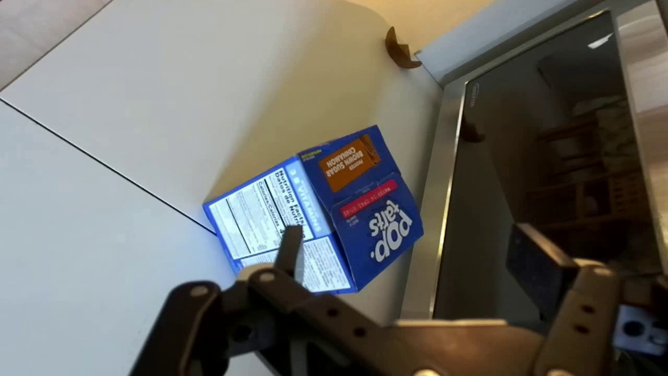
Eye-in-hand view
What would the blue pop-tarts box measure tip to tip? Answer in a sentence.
It measures roughly 6.4 inches.

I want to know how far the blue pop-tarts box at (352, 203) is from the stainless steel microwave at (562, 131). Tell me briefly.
Somewhere around 11.0 inches.

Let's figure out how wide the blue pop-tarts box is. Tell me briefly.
Close to 3.6 inches.

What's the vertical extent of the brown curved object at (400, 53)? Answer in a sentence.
I'd say 0.9 inches.

